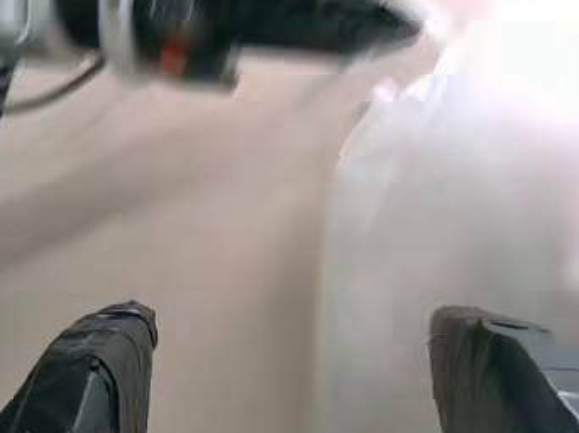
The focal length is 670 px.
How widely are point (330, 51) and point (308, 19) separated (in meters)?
0.015

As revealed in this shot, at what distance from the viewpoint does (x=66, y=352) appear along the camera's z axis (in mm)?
73

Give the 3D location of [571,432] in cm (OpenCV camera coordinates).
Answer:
(2.6, 2.0, 6.4)

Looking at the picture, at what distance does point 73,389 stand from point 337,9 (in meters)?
0.215

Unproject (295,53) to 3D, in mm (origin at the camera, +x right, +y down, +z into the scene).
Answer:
(2, -63, 266)

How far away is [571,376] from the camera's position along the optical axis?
7.2cm

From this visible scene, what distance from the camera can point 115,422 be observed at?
7.0cm

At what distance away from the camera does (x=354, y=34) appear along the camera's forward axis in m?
0.257

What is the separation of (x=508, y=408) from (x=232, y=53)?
21.7 cm

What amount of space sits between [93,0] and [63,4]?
0.55 inches

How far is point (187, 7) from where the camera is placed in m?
0.253

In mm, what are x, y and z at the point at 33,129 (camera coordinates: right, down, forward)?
(-160, -54, 406)

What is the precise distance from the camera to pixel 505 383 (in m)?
0.076

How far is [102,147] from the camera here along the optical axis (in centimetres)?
36.5

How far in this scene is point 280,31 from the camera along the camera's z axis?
259 millimetres

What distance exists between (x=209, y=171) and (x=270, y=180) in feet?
0.118

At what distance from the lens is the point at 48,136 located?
39.4 centimetres

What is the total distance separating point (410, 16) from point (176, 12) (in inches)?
3.43
